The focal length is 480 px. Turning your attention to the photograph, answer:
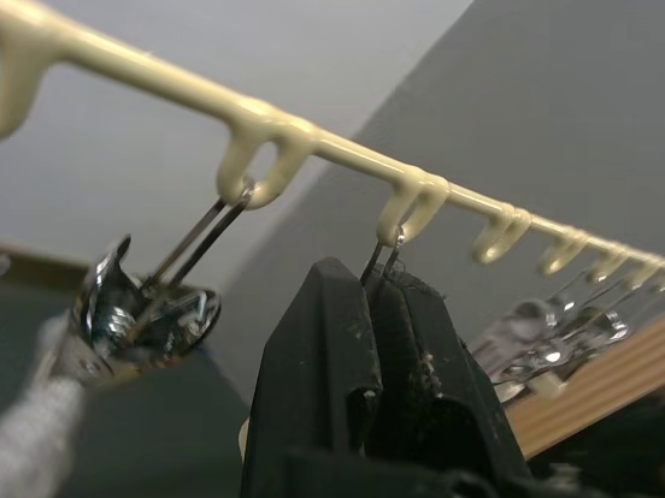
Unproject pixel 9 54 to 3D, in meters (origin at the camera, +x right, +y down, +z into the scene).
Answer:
(-0.047, -0.028, 0.067)

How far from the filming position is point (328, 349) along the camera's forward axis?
0.221 ft

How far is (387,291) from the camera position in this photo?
84mm

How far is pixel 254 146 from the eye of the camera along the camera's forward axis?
0.279 ft

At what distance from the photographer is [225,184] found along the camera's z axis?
95 mm

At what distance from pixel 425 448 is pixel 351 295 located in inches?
1.04

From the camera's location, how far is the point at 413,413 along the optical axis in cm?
6.5

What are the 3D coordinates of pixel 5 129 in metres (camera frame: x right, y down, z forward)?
(-0.054, -0.020, 0.077)

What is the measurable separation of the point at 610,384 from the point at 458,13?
0.781 meters

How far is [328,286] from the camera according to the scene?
81mm

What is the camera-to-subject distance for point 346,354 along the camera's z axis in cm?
6.7

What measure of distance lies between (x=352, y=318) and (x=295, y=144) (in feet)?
0.111

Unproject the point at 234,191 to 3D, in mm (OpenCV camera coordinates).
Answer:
(-20, -12, 96)

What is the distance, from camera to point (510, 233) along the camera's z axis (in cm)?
13.9

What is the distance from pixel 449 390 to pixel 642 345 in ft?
1.458

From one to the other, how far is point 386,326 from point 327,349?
0.048ft

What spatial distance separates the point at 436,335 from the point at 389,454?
0.019 metres

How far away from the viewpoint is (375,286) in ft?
0.293
